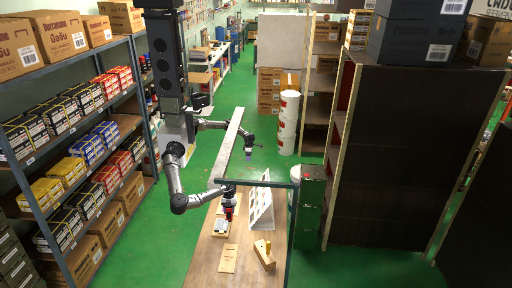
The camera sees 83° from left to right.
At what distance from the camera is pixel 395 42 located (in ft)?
6.51

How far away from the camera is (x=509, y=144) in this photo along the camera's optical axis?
6.571ft

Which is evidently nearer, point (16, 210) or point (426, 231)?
point (16, 210)

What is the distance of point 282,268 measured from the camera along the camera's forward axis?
1839 mm

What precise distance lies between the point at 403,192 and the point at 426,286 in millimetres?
944

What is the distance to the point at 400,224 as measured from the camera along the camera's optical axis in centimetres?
274.6

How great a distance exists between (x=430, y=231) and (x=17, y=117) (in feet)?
11.50

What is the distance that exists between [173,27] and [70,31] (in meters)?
1.02

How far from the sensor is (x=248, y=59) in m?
9.85

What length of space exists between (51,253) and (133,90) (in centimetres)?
242.0

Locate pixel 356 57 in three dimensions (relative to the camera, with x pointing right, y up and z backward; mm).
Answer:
(772, 665, -2236)

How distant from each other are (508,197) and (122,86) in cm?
336.7

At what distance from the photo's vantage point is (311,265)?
9.398 feet

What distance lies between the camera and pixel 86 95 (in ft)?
7.92

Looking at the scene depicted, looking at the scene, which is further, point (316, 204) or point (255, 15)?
point (255, 15)

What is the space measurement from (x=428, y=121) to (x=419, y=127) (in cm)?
7.4

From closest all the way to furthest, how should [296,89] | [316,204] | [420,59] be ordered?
[420,59]
[316,204]
[296,89]

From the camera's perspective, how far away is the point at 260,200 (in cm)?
216.4

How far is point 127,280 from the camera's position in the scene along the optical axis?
268.6cm

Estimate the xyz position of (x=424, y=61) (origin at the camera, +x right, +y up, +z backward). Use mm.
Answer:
(1175, 575, -2029)

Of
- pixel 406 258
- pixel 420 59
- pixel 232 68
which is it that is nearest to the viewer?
pixel 420 59

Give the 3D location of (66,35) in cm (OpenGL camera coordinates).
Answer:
(-139.3, 79.8, -213.9)

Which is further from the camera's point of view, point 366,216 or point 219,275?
point 366,216
